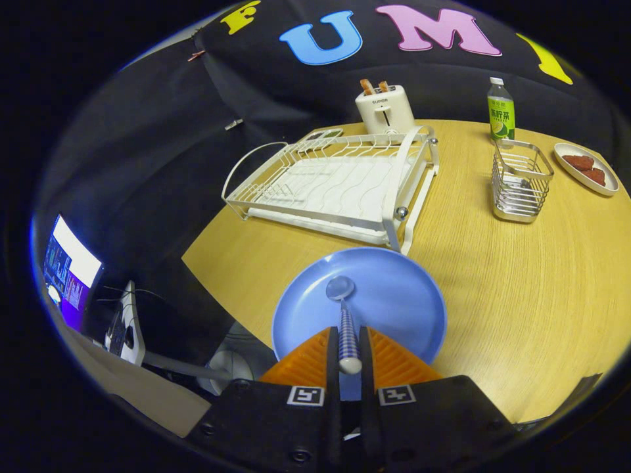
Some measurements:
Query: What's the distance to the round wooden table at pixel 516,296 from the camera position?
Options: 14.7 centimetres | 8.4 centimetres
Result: 14.7 centimetres
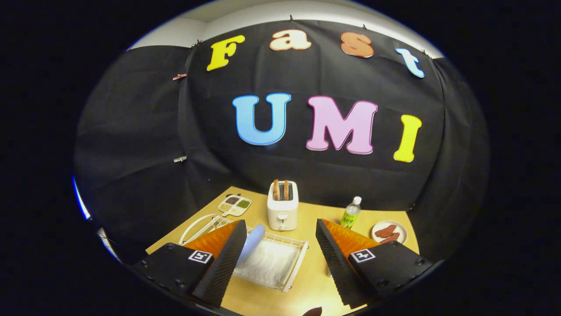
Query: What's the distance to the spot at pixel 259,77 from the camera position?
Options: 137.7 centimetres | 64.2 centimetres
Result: 64.2 centimetres
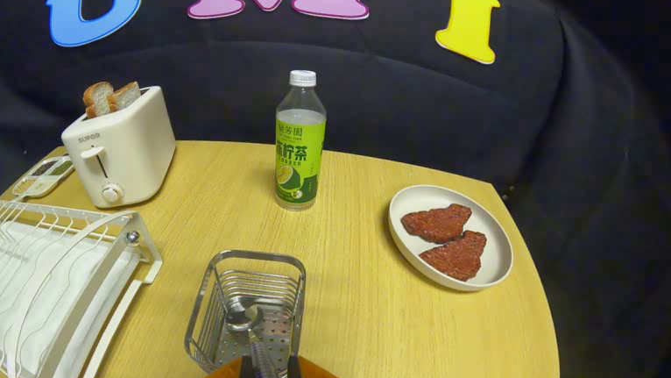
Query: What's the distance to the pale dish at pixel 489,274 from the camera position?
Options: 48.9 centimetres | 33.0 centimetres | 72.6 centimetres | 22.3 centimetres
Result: 33.0 centimetres
